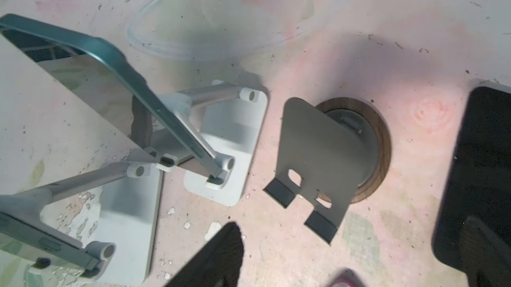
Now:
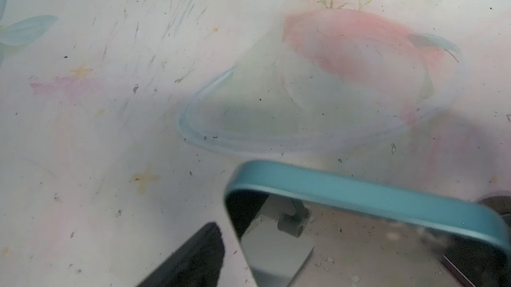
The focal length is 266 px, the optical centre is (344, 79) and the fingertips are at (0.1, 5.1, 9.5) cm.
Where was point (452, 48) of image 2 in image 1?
out of view
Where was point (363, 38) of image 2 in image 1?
out of view
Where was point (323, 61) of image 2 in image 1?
out of view
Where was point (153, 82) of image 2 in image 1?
[111, 2]
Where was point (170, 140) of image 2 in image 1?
[121, 45]
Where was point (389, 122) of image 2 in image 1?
[273, 37]
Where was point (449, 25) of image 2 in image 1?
out of view
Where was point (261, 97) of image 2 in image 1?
[182, 15]
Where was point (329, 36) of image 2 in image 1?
out of view
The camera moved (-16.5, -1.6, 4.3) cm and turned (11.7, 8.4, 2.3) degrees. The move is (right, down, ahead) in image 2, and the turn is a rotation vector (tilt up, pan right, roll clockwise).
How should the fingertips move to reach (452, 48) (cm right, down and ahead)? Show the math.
In image 1: out of view, so can't triangulate
Estimated depth ≈ 26.9 cm
Right of the camera ≈ 11.0 cm
Down from the camera ≈ -2.8 cm
From the fingertips = (right, down, depth) - fingertips = (11.0, -2.8, 26.9) - (0.1, 5.1, 9.5) = (10.9, -7.9, 17.4) cm
Would closing now pinch that exact spot? no
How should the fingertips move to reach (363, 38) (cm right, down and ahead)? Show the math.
In image 1: out of view, so can't triangulate
Estimated depth ≈ 27.8 cm
Right of the camera ≈ 2.0 cm
Down from the camera ≈ -3.9 cm
From the fingertips = (right, down, depth) - fingertips = (2.0, -3.9, 27.8) - (0.1, 5.1, 9.5) = (1.9, -9.0, 18.3) cm
Would closing now pinch that exact spot? no
